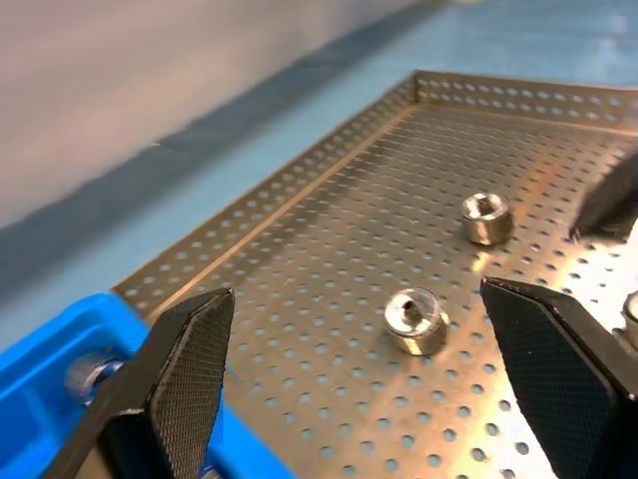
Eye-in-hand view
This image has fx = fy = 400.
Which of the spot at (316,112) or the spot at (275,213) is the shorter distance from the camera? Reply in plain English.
Comparing the spot at (316,112) with the spot at (275,213), the nearer to the camera is the spot at (275,213).
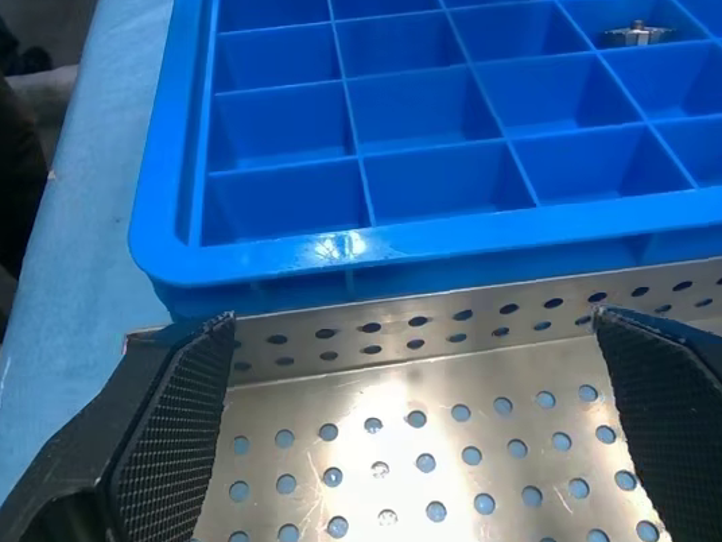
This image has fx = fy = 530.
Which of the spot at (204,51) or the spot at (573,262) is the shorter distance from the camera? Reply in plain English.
Comparing the spot at (204,51) with the spot at (573,262), the nearer to the camera is the spot at (573,262).
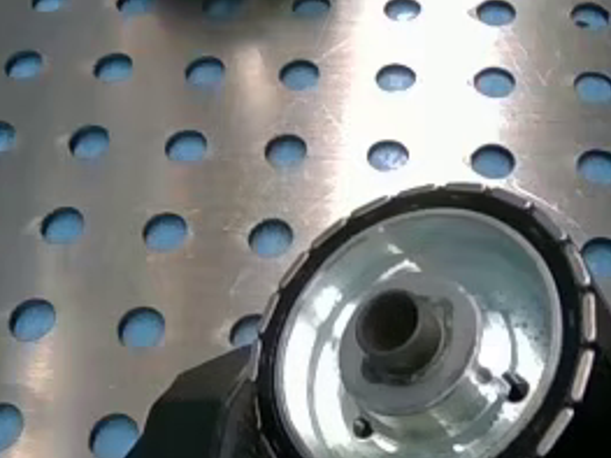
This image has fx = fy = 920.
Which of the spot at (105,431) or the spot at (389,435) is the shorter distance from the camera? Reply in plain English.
Comparing the spot at (105,431) with the spot at (389,435), the nearer to the camera is the spot at (389,435).
